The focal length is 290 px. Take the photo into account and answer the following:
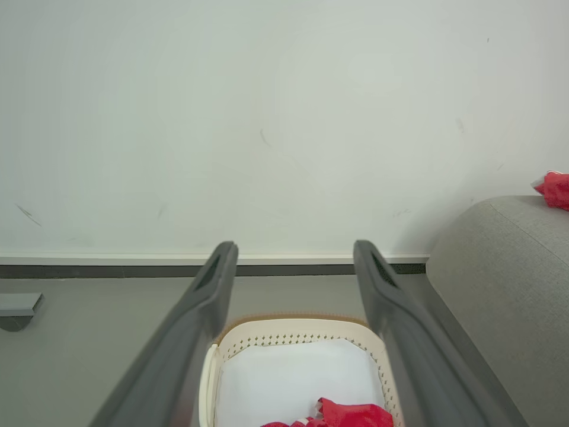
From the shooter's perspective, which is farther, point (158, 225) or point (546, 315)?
point (158, 225)

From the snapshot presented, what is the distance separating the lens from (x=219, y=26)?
0.478 meters

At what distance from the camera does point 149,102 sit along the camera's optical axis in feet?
1.701

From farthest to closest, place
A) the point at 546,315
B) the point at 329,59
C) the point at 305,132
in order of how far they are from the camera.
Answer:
the point at 305,132 > the point at 329,59 > the point at 546,315

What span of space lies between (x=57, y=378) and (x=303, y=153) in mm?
623

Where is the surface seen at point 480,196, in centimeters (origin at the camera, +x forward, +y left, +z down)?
(74.5, -51.5, -4.5)

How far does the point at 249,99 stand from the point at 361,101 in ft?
0.711

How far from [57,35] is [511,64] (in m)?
0.826

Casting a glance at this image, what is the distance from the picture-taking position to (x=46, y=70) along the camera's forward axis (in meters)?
0.468

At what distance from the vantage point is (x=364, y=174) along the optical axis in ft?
2.161

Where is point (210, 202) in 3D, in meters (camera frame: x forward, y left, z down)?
(0.638, 0.163, -0.023)

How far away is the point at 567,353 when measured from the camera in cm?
37.8

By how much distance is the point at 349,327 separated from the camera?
1.661 feet

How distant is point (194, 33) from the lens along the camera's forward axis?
0.477 m

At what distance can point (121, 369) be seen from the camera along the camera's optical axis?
51.7 cm

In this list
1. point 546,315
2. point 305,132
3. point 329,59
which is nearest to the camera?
point 546,315

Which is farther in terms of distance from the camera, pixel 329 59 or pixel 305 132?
pixel 305 132

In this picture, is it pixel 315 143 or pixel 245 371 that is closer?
pixel 245 371

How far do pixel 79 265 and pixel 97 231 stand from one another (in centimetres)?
10.4

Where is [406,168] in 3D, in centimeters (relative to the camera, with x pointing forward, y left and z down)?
(66.7, -28.2, -10.4)

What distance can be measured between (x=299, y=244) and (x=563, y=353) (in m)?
0.526

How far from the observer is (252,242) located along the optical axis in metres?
0.714

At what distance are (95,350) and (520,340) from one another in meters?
0.762
